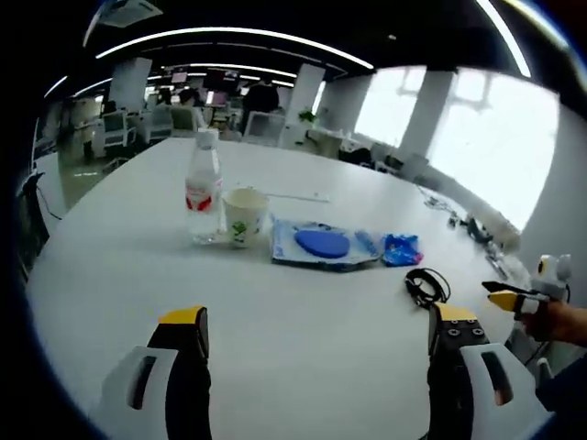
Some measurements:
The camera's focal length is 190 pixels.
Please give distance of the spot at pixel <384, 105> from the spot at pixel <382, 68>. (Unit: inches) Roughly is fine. They're about 46 inches apart.
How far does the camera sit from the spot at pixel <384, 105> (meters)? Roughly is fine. Roughly 3.17 meters from the viewpoint.
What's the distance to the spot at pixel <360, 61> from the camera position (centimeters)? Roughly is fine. 301 centimeters or so.
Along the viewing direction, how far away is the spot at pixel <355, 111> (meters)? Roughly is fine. About 4.09 meters.
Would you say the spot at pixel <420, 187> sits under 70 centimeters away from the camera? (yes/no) No
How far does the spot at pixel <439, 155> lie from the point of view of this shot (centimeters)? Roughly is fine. The spot at pixel <439, 155> sits about 216 centimeters away.
